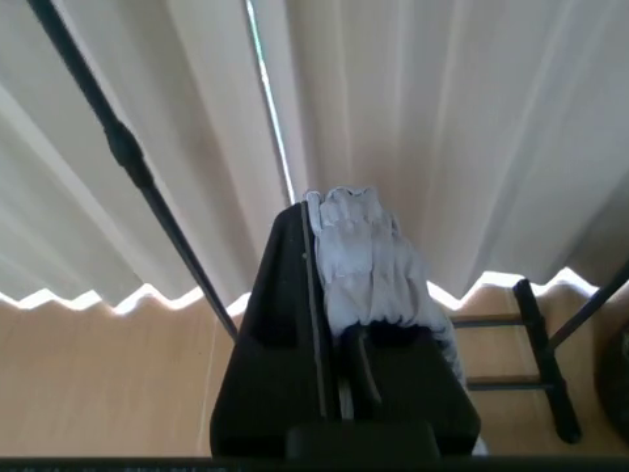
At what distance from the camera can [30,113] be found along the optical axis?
0.66 m

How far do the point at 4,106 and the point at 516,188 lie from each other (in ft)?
3.06

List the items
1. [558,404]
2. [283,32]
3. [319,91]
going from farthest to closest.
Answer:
1. [558,404]
2. [319,91]
3. [283,32]

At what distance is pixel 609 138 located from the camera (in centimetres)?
75.8

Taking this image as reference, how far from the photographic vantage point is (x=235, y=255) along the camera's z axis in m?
1.12

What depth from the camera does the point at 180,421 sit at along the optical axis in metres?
1.16

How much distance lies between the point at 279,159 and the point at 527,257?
0.72m

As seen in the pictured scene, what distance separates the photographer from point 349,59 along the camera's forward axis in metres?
0.65

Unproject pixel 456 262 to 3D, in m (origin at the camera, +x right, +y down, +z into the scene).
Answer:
(0.356, 0.067, 1.118)

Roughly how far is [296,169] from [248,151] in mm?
97

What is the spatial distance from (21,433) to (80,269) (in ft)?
1.74

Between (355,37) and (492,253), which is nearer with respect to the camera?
(355,37)

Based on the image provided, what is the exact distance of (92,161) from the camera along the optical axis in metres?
0.78

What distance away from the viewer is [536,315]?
3.883 feet

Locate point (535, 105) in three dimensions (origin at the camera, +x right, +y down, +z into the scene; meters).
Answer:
(0.349, -0.208, 0.709)

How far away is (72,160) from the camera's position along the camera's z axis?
0.76 meters

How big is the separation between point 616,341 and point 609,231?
275 millimetres

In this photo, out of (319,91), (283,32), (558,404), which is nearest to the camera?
(283,32)

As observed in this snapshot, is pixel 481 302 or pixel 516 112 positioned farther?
pixel 481 302

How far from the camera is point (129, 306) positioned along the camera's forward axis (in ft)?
4.47

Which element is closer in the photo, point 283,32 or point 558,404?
point 283,32

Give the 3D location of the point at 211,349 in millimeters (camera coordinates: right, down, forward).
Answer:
(-307, 334, 1256)

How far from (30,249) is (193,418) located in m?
0.62
